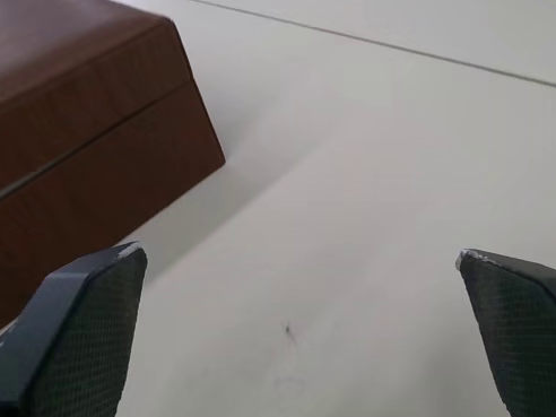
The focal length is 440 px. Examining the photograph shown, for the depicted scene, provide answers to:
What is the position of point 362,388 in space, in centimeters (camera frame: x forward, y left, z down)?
(12.7, -2.5, 5.3)

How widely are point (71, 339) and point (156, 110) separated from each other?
147 mm

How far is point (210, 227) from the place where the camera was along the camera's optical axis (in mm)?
209

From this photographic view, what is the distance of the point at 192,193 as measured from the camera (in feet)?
0.747

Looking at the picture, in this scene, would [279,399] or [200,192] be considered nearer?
[279,399]

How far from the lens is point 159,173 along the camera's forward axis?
0.205 m

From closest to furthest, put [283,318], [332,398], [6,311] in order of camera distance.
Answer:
[332,398]
[283,318]
[6,311]

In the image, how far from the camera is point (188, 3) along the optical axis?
1.357ft

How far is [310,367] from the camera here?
0.141m

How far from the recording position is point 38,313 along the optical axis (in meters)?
0.064

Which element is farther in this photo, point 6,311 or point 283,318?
point 6,311

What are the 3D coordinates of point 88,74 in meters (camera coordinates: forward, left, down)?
(0.169, 0.073, -0.051)

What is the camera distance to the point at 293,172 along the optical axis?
22.1cm

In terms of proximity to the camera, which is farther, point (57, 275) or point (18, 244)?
point (18, 244)

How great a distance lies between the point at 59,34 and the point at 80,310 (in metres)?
0.161

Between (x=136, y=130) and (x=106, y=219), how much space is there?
0.137ft

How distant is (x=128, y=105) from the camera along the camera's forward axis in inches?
7.27

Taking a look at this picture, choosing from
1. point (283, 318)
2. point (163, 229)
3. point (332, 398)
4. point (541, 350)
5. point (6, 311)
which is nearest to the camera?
point (541, 350)

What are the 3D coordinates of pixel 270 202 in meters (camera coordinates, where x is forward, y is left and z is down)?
(0.211, 0.004, -0.002)

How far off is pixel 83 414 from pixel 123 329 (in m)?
0.020

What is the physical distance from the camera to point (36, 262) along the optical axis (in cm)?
18.2

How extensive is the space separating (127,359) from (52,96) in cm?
11.9
